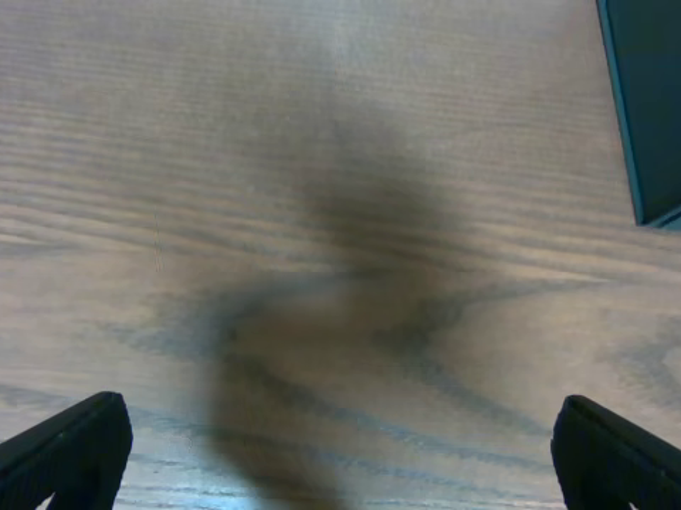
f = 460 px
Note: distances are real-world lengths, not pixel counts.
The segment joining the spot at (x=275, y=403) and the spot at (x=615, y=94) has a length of 0.240 metres.
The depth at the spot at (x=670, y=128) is 0.211 metres.
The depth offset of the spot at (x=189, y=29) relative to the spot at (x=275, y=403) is 0.056 metres.
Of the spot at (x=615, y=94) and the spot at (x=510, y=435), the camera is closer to the spot at (x=510, y=435).
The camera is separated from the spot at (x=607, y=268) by 0.221 metres.
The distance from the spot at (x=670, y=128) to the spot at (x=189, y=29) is 0.247 metres.
